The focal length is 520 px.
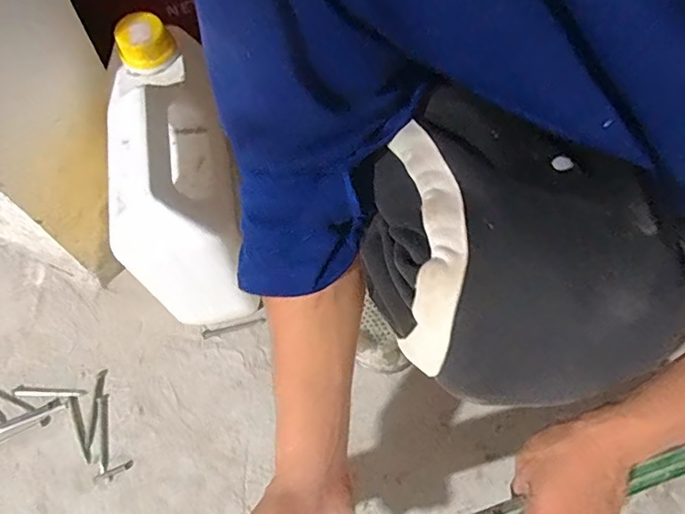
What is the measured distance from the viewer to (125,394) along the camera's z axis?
0.57 m

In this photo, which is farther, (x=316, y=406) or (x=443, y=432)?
(x=443, y=432)

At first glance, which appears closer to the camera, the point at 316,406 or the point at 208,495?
the point at 316,406

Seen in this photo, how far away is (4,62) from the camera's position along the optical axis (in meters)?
0.39

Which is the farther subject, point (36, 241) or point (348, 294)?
point (36, 241)

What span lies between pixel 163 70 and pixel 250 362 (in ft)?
1.03

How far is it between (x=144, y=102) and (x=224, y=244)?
122 millimetres

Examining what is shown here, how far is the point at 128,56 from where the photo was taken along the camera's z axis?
423 millimetres

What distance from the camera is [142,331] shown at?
598 millimetres

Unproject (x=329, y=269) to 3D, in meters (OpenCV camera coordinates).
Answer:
(-0.008, 0.008, 0.343)

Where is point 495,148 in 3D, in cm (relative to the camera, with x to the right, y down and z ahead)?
(7.2, -5.1, 24.7)

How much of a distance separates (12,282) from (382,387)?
0.45m

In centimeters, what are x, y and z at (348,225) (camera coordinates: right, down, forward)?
(0.4, -2.0, 33.4)

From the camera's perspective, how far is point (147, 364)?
1.917ft

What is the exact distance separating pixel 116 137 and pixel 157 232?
0.333ft

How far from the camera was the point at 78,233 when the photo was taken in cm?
52.9

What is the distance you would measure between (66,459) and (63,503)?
1.66 inches

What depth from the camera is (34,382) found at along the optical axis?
57.0cm

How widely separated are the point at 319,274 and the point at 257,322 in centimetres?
28.1

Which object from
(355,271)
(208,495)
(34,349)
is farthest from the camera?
(34,349)

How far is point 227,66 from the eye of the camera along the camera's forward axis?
9.76 inches

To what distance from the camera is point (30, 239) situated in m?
0.54

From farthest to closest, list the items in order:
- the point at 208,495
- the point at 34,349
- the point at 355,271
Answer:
1. the point at 34,349
2. the point at 208,495
3. the point at 355,271
